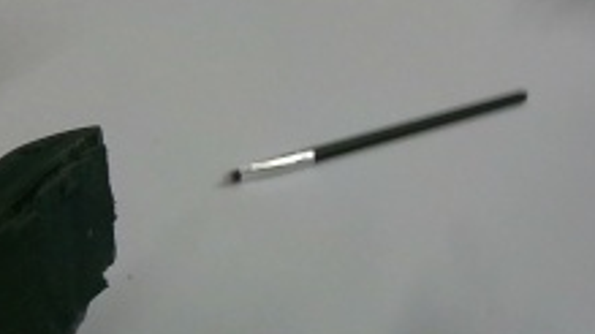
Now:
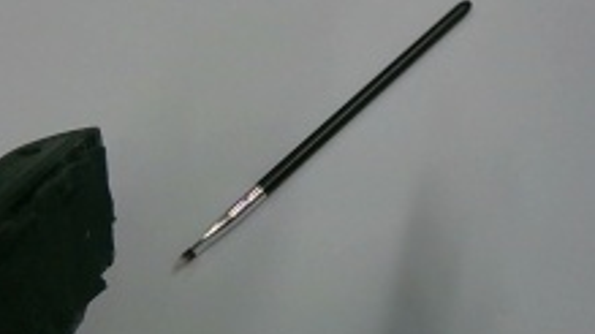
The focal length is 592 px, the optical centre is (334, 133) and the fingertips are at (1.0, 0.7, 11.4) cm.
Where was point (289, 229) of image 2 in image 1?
[328, 193]
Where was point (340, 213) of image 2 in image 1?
[372, 195]
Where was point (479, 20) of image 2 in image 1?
[531, 106]
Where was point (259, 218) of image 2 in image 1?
[304, 176]
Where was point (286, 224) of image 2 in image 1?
[326, 189]
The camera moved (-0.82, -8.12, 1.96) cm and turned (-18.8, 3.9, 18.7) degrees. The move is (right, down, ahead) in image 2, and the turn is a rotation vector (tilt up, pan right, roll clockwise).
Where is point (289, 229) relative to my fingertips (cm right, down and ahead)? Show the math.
Same point in image 1: (328, 193)
Lens distortion: small
Without the rotation = (328, 193) rotated by (18.8, -3.9, -18.7) degrees = (275, 5)
Disparity in y = 5 − 229 = -224 px
Pixels from centre = 5 − 133 = -128 px
Depth = (focal length × move down − pixels from centre × move ahead) / disparity = (592 × (-8.12) − (-128) × 1.96) / (-224) = (-4807.04 − (-250.88)) / (-224) = -4556.16 / (-224) = 20.3 cm
Right of the camera = (x − centre x) × depth / focal length = (289 − 334) × 20.3 / 592 = -1.5 cm
Down from the camera = (y − centre y) × depth / focal length = (229 − 133) × 20.3 / 592 = 3.3 cm
From the fingertips = (right, down, depth) − fingertips = (-1.5, 3.3, 20.3) − (1.0, 0.7, 11.4) = (-2.5, 2.6, 8.9) cm
Between the fingers? no
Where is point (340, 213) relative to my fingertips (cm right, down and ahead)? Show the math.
Same point in image 1: (372, 195)
Lens distortion: small
Without the rotation = (372, 195) rotated by (18.8, -3.9, -18.7) degrees = (318, -7)
Disparity in y = -7 − 213 = -220 px
Pixels from centre = -7 − 133 = -140 px
Depth = (focal length × move down − pixels from centre × move ahead) / disparity = (592 × (-8.12) − (-140) × 1.96) / (-220) = (-4807.04 − (-274.4)) / (-220) = -4532.64 / (-220) = 20.6 cm
Right of the camera = (x − centre x) × depth / focal length = (340 − 334) × 20.6 / 592 = 0.2 cm
Down from the camera = (y − centre y) × depth / focal length = (213 − 133) × 20.6 / 592 = 2.8 cm
From the fingertips = (right, down, depth) − fingertips = (0.2, 2.8, 20.6) − (1.0, 0.7, 11.4) = (-0.8, 2.1, 9.2) cm
Between the fingers? no
